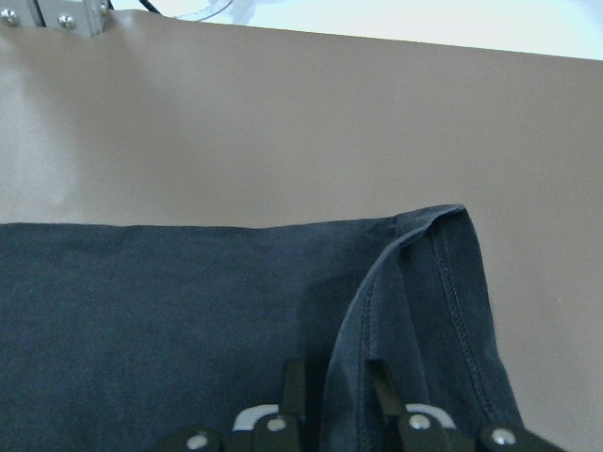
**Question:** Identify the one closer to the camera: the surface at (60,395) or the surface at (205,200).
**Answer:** The closer one is the surface at (60,395).

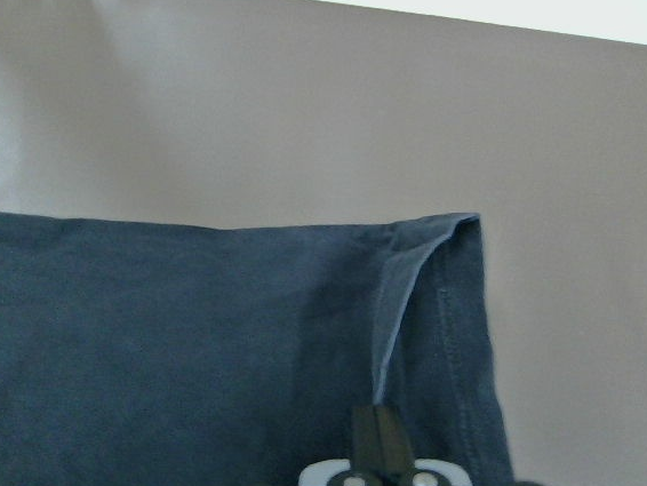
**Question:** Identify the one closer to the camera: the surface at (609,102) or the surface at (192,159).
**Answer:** The closer one is the surface at (192,159).

